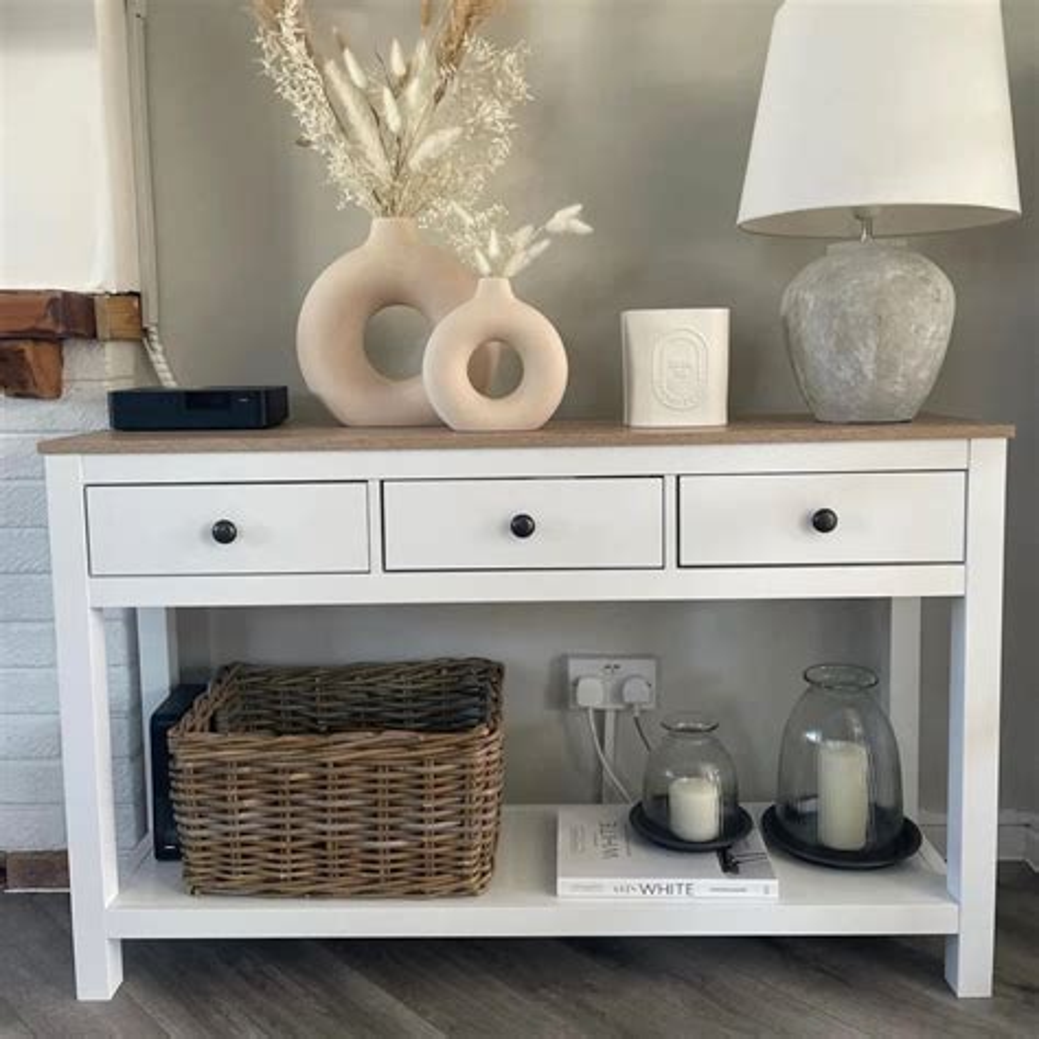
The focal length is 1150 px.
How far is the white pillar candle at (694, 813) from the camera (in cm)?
164.1
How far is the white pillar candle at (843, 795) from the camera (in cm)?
162.9
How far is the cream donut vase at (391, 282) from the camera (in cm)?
165.7
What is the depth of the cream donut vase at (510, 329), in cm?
149.4
